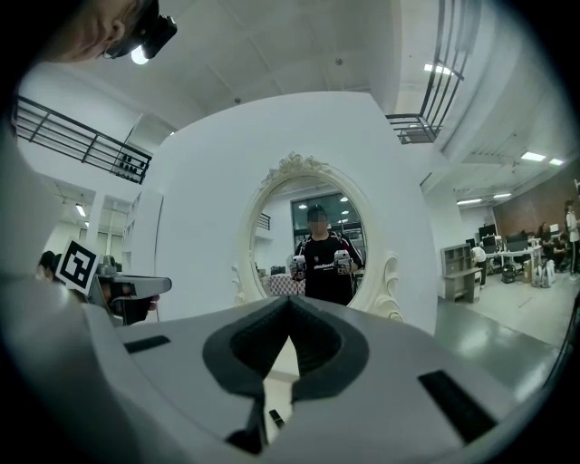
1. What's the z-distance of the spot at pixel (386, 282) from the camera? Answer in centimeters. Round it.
34 cm
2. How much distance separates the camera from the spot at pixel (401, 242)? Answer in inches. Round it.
15 in
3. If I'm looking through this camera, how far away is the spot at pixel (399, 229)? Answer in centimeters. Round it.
38 cm
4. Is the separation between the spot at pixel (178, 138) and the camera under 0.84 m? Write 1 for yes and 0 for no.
0
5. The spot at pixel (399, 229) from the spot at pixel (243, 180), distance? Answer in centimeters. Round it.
68 cm
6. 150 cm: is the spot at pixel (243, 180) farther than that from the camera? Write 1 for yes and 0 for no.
0
